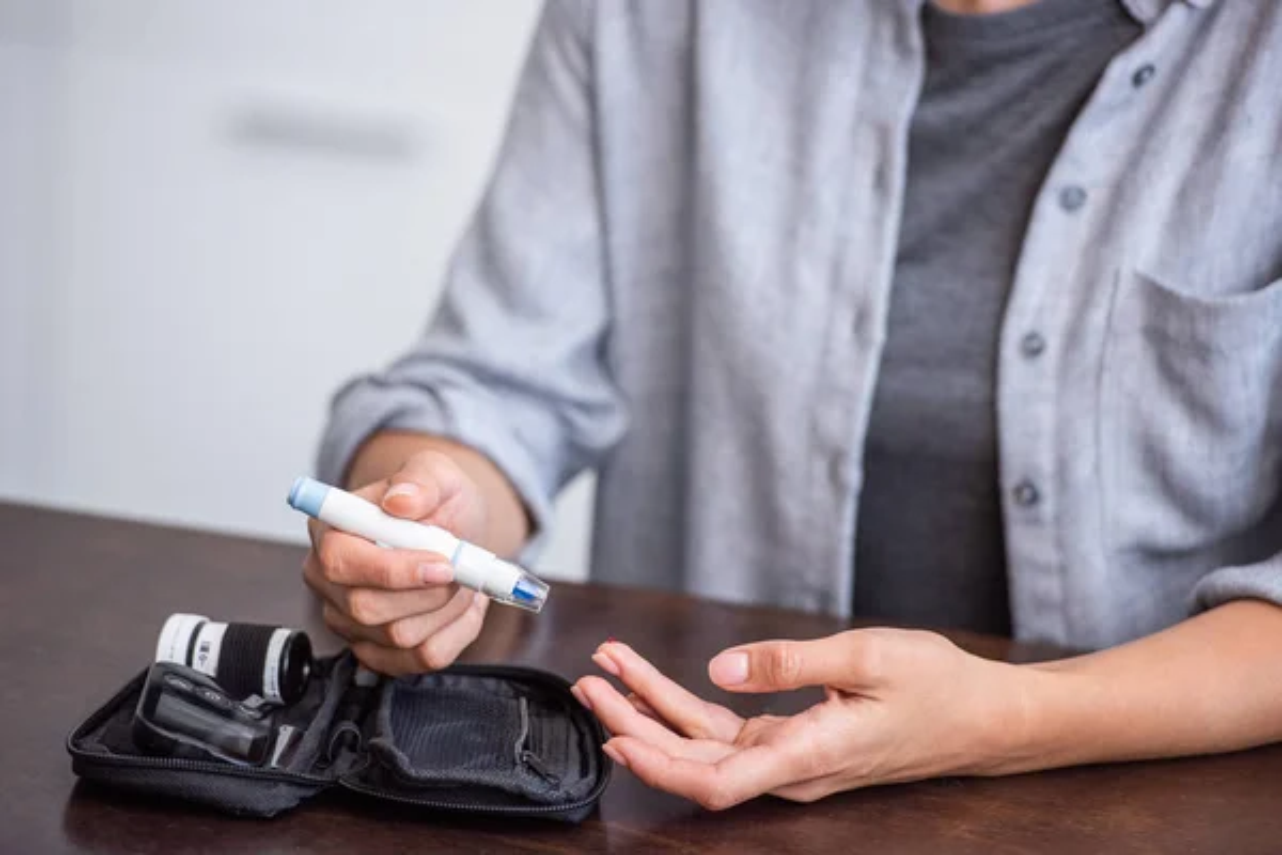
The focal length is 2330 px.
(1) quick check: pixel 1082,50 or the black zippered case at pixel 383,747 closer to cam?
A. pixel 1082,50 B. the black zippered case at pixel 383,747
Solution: B.
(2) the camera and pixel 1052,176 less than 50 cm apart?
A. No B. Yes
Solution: A.
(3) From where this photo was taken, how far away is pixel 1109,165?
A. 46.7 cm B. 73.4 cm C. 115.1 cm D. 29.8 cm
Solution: C.
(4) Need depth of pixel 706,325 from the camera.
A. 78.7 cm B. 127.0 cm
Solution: B.
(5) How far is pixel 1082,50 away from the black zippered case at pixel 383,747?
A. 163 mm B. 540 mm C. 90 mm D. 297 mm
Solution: B.
